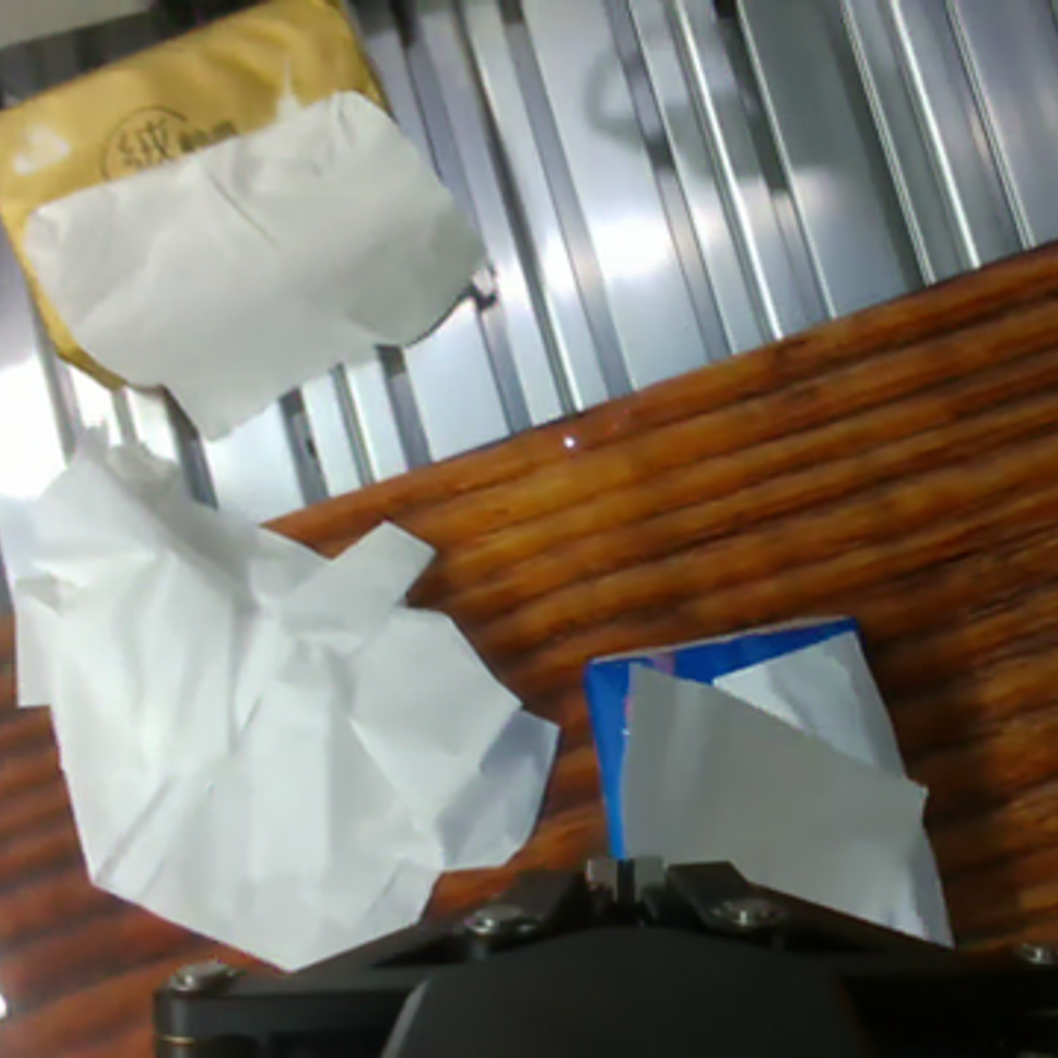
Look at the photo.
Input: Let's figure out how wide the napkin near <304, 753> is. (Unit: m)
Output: 0.136
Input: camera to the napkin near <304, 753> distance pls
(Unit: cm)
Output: 44.2
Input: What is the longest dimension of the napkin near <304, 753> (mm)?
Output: 193
